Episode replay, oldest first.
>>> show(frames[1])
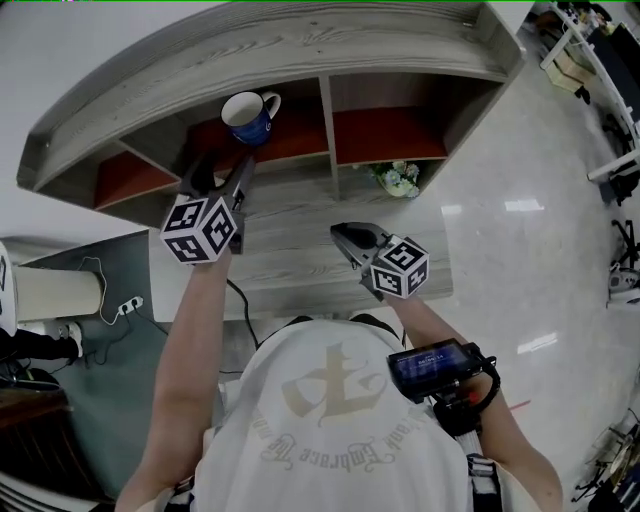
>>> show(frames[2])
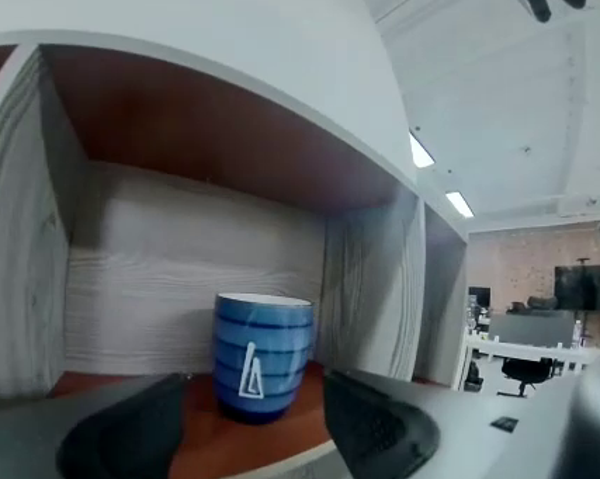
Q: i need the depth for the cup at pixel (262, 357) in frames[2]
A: 115 mm.
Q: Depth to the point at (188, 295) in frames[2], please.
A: 187 mm.
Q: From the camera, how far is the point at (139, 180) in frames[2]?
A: 167 mm.
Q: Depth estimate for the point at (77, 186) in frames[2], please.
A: 127 mm.
